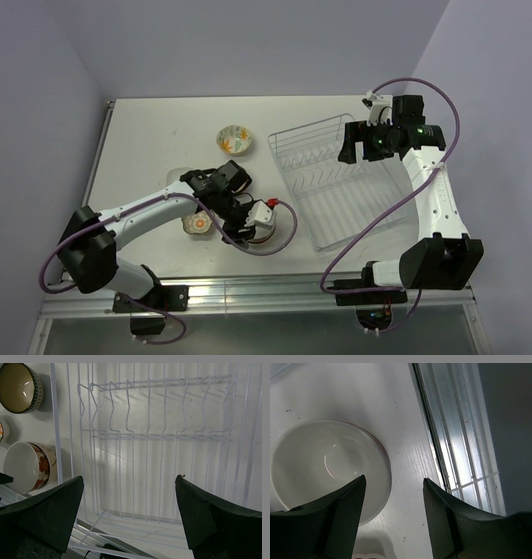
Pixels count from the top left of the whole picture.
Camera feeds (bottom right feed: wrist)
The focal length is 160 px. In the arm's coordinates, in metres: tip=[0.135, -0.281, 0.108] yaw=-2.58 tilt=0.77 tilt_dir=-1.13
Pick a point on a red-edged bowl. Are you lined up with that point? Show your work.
Red-edged bowl: pixel (327, 457)
Spot straight below the gripper: (392, 477)
Gap right in the picture ≈ -0.091 m
Gap up in the picture ≈ 0.013 m
Picture right, in the arm's axes = (cos(yaw), sin(yaw)) = (cos(-2.58), sin(-2.58)) = (-0.846, -0.533)
Picture up, in the arm's axes = (-sin(yaw), cos(yaw)) = (0.533, -0.846)
Move = gap right × picture right + gap up × picture up = -0.091 × (-0.846, -0.533) + 0.013 × (0.533, -0.846) = (0.084, 0.038) m
Goal = tip + move = (0.135, -0.281) + (0.084, 0.038) = (0.219, -0.243) m
Distance to move = √(0.084² + 0.038²) = 0.092 m
Lined up (within 0.02 m)? 0.092 ≥ 0.02, so no
